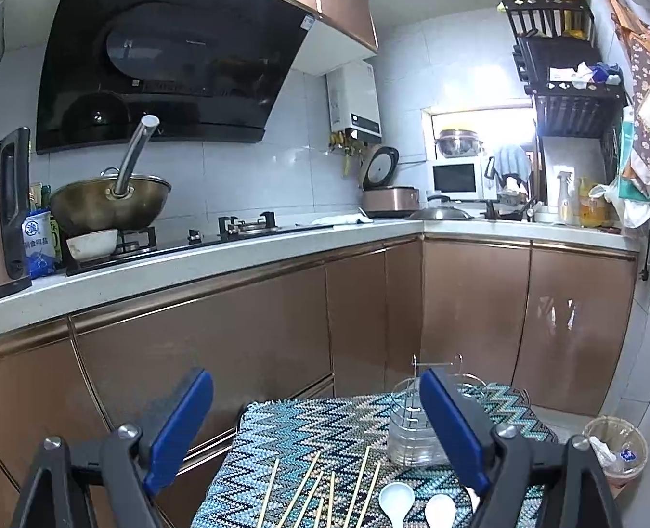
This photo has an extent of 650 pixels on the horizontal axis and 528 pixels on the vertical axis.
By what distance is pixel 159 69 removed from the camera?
2.017 ft

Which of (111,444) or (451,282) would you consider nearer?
(111,444)

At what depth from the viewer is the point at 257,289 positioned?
57.7 centimetres

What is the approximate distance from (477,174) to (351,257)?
1064mm

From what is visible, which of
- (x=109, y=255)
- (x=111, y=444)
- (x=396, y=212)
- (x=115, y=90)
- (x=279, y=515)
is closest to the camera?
(x=111, y=444)

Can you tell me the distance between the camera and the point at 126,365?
1.233 ft

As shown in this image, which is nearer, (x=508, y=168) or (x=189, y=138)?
(x=189, y=138)

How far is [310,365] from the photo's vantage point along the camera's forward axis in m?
0.710

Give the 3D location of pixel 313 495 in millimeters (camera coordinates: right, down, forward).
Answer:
(-14, 337, 333)

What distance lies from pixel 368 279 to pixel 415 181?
1.073 meters

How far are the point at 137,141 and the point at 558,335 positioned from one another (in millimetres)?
1322

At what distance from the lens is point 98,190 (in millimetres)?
447

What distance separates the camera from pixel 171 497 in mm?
400

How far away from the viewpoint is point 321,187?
152.8 centimetres

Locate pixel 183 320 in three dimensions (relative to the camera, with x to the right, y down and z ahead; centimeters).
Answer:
(-24.2, 9.4, 45.7)

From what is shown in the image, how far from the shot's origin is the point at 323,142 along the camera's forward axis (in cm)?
151.2

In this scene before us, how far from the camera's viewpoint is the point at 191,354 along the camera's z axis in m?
0.470

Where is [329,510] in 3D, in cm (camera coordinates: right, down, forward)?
(0.8, 33.7, 30.1)

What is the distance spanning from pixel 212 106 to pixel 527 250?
48.19 inches

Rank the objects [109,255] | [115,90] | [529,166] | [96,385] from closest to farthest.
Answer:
[96,385] < [109,255] < [115,90] < [529,166]

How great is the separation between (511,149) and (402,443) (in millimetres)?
1341

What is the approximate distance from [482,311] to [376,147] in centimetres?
104.5

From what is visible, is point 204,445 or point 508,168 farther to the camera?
point 508,168
